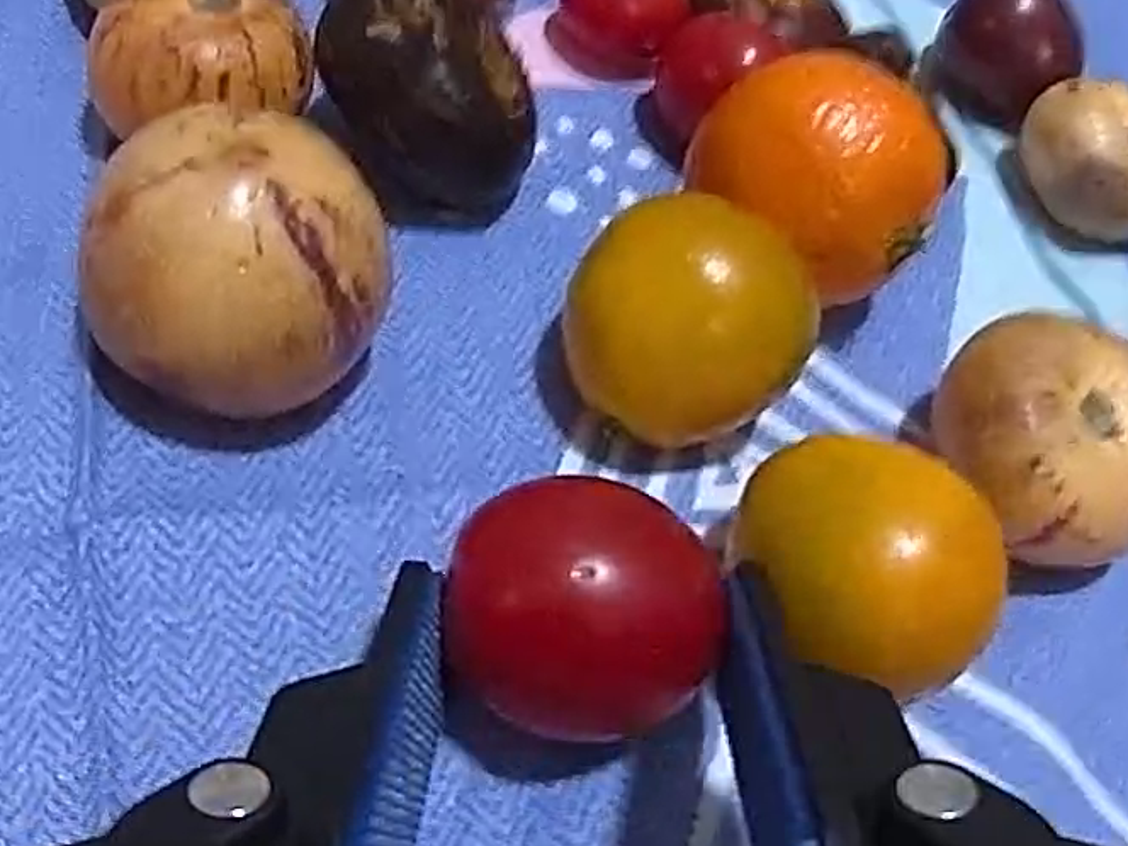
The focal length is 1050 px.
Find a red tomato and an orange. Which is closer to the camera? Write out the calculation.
Red tomato: at (580, 595), depth ≈ 10.7 cm
Orange: at (826, 141), depth ≈ 16.2 cm
Compare the depths: 10.7 < 16.2
Answer: red tomato
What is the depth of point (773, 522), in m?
0.13
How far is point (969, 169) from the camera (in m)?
0.24
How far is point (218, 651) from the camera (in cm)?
12.1
